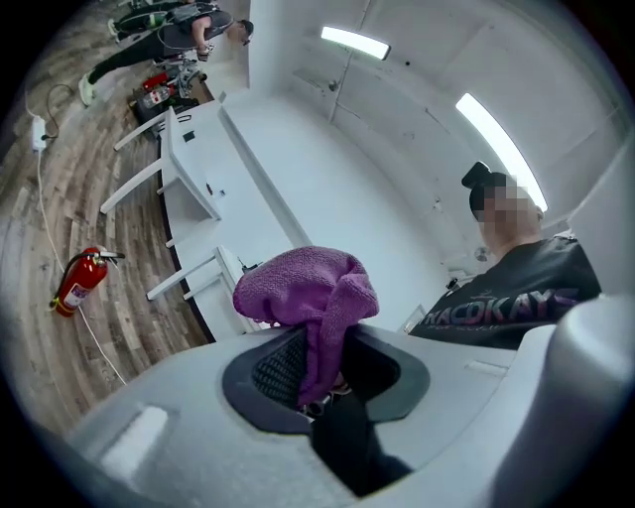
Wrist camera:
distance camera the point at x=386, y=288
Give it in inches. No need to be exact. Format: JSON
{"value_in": 62}
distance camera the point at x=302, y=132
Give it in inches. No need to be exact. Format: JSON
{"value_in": 77}
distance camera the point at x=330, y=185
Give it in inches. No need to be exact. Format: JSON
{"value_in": 70}
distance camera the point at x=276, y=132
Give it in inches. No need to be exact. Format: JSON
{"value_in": 73}
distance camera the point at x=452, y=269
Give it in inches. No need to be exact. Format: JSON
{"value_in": 70}
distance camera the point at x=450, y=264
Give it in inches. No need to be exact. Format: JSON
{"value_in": 70}
